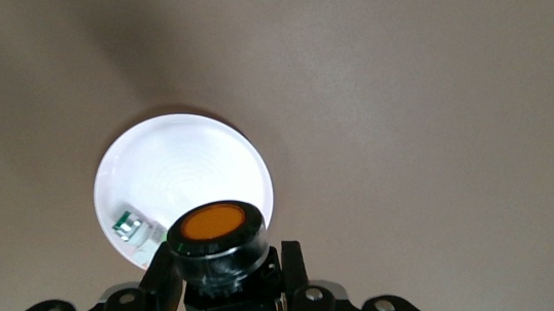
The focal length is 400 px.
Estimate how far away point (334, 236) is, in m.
0.44
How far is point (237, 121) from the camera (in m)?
0.41
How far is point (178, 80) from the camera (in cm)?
40.3
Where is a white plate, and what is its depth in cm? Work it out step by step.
Position in the image: (178, 162)
Endpoints: (96, 209), (260, 156)
Span in pixels = √((260 - 96)² + (209 - 156)²) = 172 px
Physical span ≈ 17.9 cm
Depth = focal length × physical span / span in pixels = 400 × 17.9 / 172 = 41.6 cm
